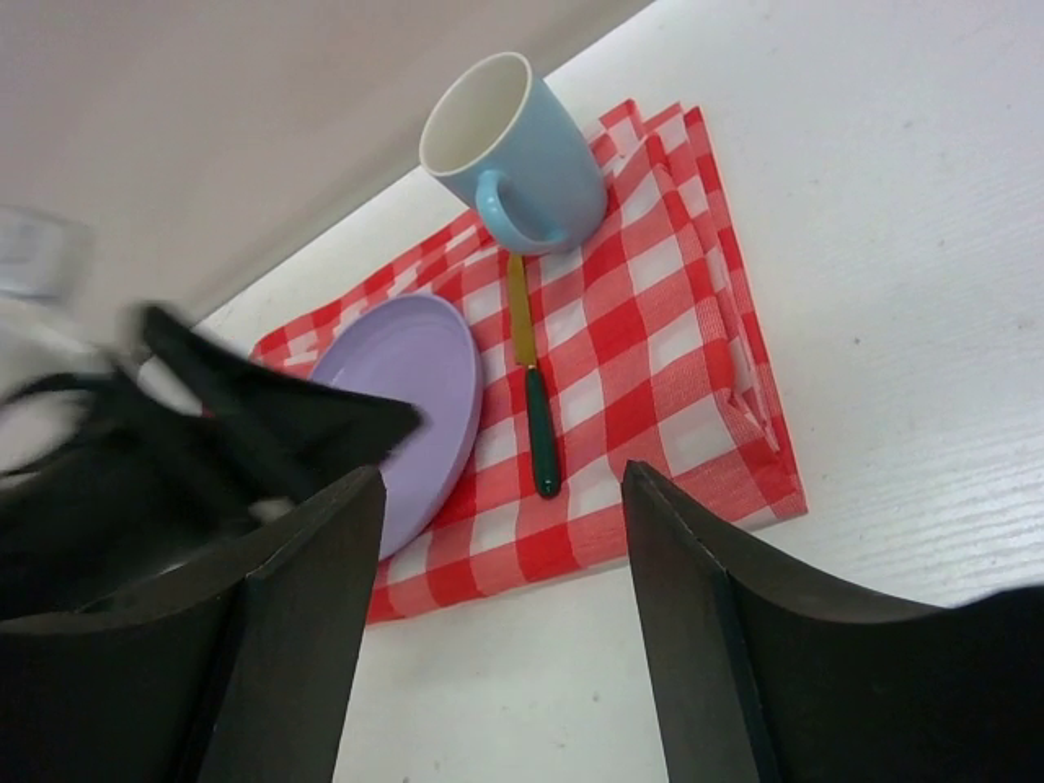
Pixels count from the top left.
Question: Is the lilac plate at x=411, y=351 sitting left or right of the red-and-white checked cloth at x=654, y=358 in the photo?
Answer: Left.

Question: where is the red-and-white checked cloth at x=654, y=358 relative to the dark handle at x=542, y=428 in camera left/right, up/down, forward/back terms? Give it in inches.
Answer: 2.2 in right, 1.5 in up, 1.3 in back.

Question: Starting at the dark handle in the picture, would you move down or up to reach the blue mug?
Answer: Up.

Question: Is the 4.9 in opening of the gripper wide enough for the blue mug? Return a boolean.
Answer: True

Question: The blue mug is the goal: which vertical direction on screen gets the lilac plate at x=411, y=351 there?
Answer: Up.

